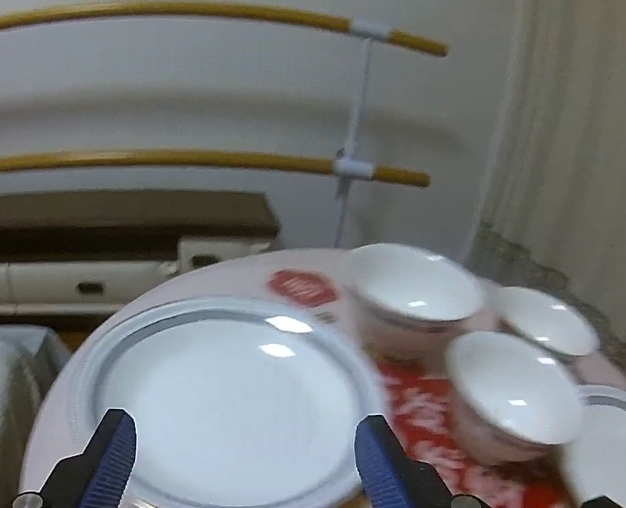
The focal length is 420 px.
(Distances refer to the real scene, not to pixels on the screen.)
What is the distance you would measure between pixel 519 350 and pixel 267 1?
1452 millimetres

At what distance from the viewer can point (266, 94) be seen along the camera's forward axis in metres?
1.444

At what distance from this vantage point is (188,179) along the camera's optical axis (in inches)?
59.27

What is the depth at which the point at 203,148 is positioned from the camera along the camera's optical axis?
1463 millimetres

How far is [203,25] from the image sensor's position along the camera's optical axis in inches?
51.26

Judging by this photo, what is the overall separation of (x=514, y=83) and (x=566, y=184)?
0.592 meters

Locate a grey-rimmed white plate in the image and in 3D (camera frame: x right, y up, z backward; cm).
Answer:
(229, 407), at (-5.0, -9.4, -25.3)

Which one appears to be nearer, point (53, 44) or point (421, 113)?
point (53, 44)

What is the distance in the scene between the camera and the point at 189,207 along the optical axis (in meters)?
1.404

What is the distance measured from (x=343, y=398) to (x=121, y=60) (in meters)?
1.396

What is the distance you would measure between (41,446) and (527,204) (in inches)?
66.08

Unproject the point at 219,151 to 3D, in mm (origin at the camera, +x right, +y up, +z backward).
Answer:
(-283, 324, -1333)

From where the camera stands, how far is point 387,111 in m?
1.604

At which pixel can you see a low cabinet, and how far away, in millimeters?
[78, 277], 1181 millimeters

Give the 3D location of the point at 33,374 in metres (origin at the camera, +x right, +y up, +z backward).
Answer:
(-0.516, -0.219, -0.679)

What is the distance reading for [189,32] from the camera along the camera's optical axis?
1299mm

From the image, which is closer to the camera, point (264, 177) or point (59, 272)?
point (59, 272)

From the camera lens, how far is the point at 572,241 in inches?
51.52

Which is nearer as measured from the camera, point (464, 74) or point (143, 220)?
point (143, 220)
